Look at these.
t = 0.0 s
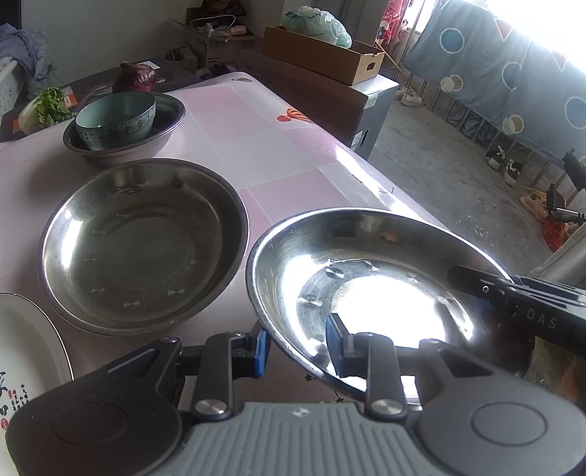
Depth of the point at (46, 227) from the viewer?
Approximately 209 millimetres

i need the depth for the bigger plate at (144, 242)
Approximately 261 millimetres

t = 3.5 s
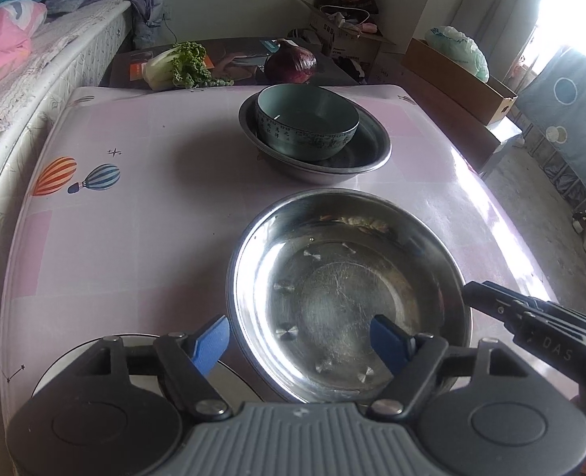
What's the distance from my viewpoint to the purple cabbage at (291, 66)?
Approximately 497 millimetres

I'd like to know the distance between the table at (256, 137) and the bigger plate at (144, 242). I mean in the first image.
Approximately 236 millimetres

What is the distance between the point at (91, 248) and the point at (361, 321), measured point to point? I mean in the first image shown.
Approximately 250 millimetres

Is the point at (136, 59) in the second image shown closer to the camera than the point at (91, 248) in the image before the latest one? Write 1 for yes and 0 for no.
0

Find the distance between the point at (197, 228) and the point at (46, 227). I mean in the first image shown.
Approximately 156 millimetres

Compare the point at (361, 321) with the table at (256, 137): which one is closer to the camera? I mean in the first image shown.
The point at (361, 321)

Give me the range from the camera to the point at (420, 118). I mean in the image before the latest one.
Approximately 1986 millimetres

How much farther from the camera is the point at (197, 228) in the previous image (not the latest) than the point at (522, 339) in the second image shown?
145 millimetres

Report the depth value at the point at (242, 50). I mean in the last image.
Approximately 649 millimetres

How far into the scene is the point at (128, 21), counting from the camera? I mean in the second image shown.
Approximately 1006 millimetres

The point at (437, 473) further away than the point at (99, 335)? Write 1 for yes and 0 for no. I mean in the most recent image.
0

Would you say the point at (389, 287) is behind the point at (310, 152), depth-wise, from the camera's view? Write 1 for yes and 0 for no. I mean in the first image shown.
0

